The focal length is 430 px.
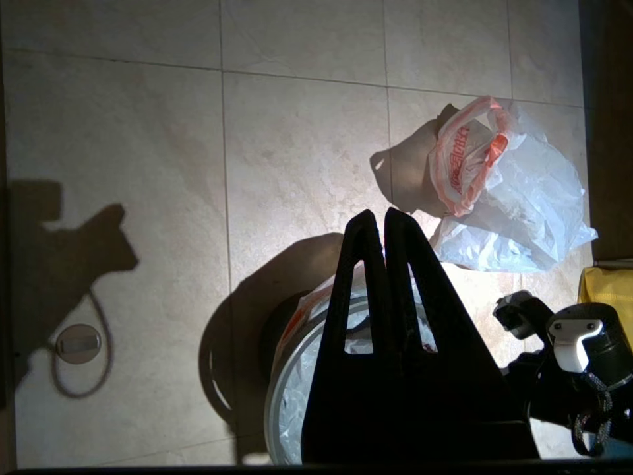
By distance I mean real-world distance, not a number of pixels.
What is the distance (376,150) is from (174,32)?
0.404m

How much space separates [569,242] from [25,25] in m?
0.972

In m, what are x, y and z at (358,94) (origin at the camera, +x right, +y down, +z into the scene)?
(0.081, -0.275, 0.816)

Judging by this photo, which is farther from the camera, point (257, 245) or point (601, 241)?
point (601, 241)

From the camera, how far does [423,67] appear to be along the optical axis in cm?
85.9

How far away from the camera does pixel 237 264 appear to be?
0.740 m

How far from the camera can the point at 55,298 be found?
0.665m

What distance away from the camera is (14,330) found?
25.52 inches

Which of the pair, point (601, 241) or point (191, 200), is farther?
point (601, 241)

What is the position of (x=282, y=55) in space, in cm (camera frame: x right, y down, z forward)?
(-6.1, -32.9, 78.0)

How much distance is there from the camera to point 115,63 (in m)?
0.705

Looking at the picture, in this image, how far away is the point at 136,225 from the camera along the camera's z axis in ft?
2.300

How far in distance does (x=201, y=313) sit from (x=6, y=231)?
11.93 inches

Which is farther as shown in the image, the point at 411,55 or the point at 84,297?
the point at 411,55

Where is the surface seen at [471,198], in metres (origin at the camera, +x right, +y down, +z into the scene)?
(0.221, -0.056, 0.595)

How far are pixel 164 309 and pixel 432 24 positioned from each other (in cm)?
75.7

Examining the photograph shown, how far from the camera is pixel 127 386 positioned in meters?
0.684

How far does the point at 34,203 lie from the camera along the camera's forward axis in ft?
2.182

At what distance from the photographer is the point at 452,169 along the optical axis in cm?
75.0

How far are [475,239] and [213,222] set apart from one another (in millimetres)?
473

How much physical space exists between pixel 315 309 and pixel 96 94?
50.8 centimetres
